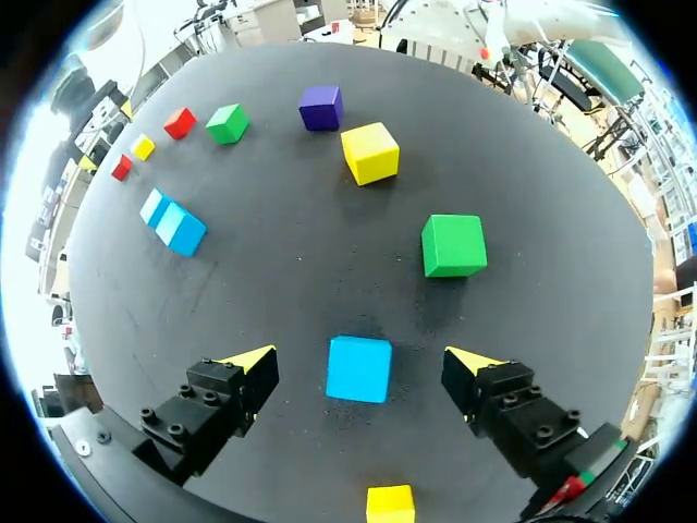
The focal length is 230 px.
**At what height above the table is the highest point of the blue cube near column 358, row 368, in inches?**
~1.2 in.

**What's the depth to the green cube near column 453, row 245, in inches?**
~4.6 in.

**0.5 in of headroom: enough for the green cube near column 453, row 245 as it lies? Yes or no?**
No.

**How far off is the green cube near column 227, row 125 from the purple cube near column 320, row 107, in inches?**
~3.7 in.

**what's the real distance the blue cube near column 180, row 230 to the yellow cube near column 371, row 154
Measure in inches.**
~6.0 in.

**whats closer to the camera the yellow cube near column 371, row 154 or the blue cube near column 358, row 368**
The blue cube.

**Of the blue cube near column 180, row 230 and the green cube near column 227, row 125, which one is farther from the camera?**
The green cube.

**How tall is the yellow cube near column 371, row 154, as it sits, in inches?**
~1.2 in.

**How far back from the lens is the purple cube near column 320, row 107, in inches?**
~5.9 in.

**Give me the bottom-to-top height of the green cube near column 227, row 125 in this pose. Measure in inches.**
~1.2 in.

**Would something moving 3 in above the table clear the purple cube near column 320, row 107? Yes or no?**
Yes.

